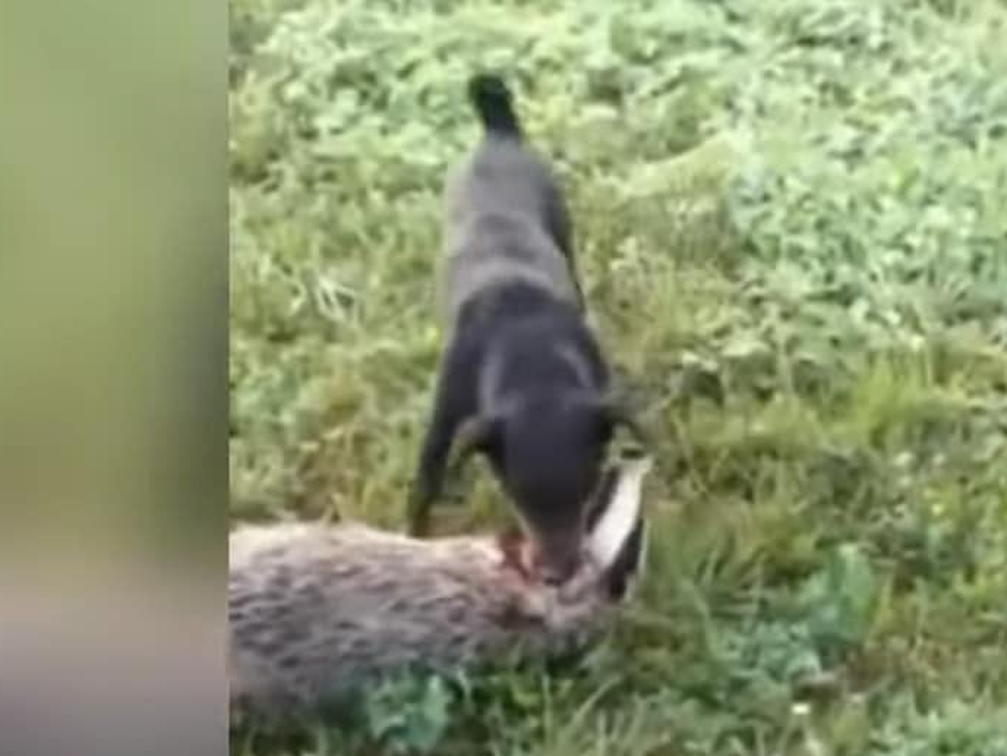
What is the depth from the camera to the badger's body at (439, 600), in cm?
169.4
